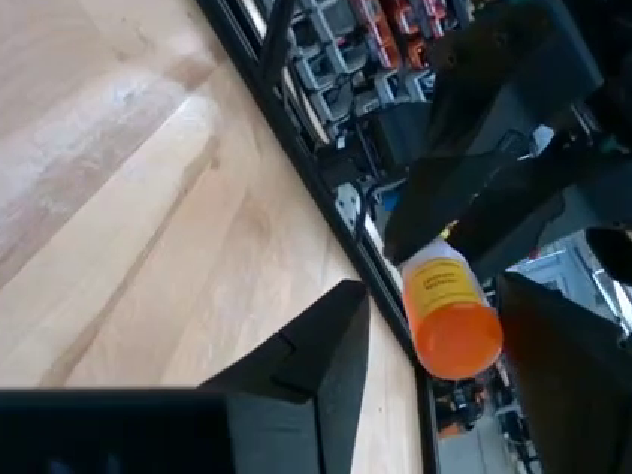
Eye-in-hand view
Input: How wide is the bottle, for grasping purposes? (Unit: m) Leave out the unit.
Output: 0.017
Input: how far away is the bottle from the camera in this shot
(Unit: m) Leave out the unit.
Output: 0.099
